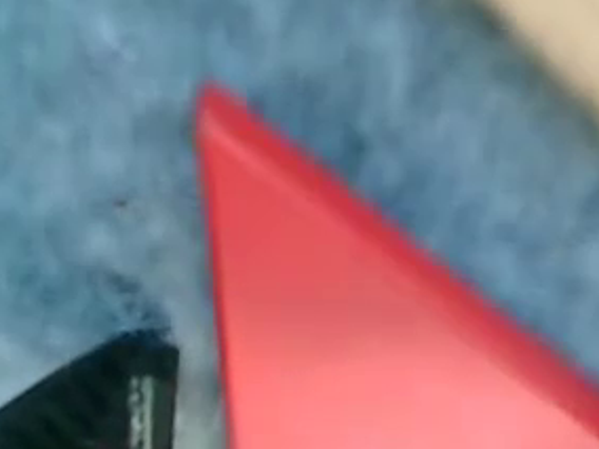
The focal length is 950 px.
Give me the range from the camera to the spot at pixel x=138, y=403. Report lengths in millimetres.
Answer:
Somewhere near 110 millimetres.
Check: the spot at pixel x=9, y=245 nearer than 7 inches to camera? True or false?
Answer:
true
